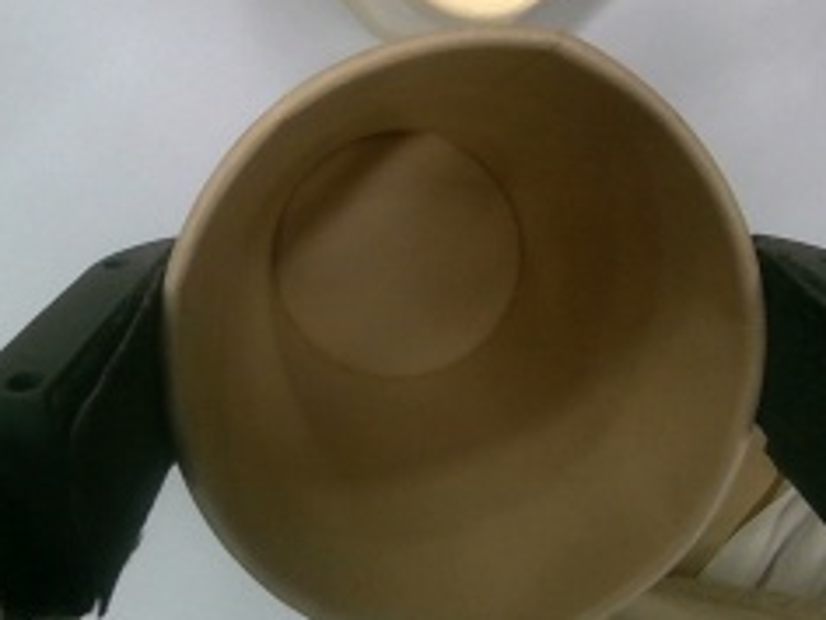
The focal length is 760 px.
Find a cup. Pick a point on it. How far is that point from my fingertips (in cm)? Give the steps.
Where the fingertips would meet: at (457, 285), depth ≈ 11.4 cm
Cup: at (456, 341), depth ≈ 15.8 cm
Ahead = object depth - fingertip depth = 15.8 - 11.4 = 4.4 cm
Right of the fingertips ≈ 0.4 cm
Down from the fingertips ≈ 1.5 cm
Total distance = √(ahead² + right² + down²) = √(4.4² + 0.4² + 1.5²) = 4.7 cm
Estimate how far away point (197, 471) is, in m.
0.076
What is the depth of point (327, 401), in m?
0.130
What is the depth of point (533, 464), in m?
0.101
